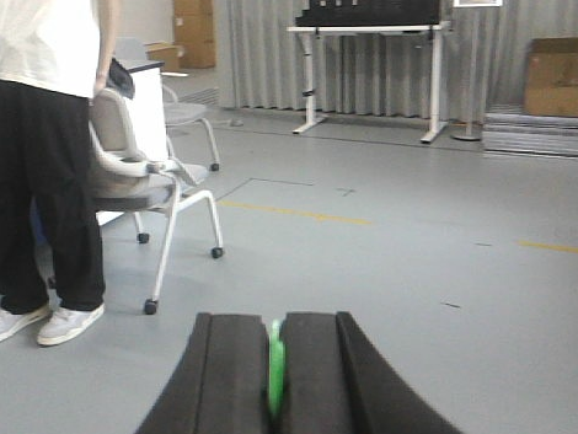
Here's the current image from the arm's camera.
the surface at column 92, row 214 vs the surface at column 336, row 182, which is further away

The surface at column 336, row 182

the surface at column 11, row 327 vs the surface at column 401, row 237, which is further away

The surface at column 401, row 237

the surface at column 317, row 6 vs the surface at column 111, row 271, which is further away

The surface at column 317, row 6

